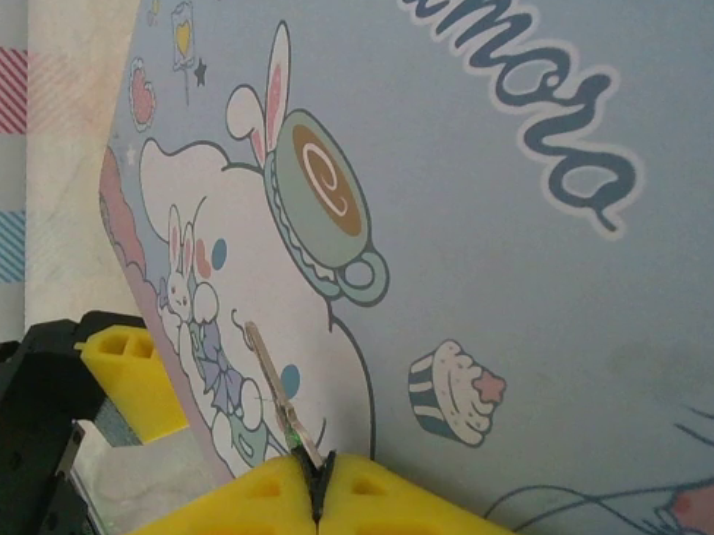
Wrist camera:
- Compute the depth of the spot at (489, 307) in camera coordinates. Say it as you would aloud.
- Three inches
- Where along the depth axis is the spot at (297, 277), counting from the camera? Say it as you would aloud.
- Four inches
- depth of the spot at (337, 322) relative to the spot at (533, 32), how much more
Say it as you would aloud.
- One inch
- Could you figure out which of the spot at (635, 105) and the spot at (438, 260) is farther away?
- The spot at (438, 260)
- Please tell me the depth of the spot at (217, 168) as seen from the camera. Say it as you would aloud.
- Five inches
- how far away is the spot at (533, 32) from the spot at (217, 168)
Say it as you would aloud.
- Three inches
